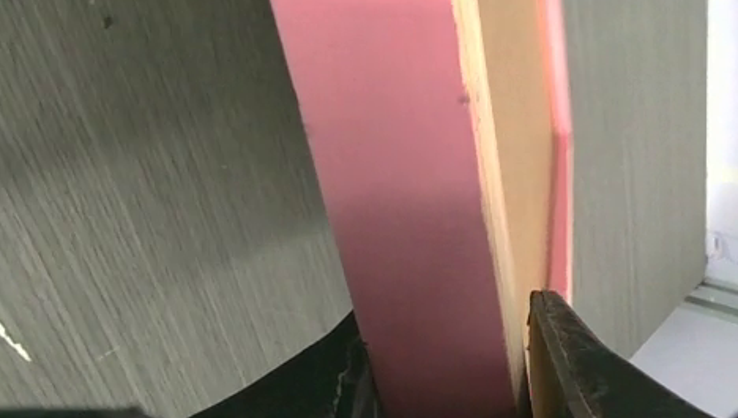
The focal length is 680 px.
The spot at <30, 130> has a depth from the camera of 240 millimetres.
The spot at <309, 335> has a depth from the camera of 332 millimetres.
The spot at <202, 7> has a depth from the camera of 268 millimetres.
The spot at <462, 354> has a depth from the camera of 95 millimetres.
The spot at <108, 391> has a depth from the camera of 274 millimetres.
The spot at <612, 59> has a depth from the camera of 461 millimetres.
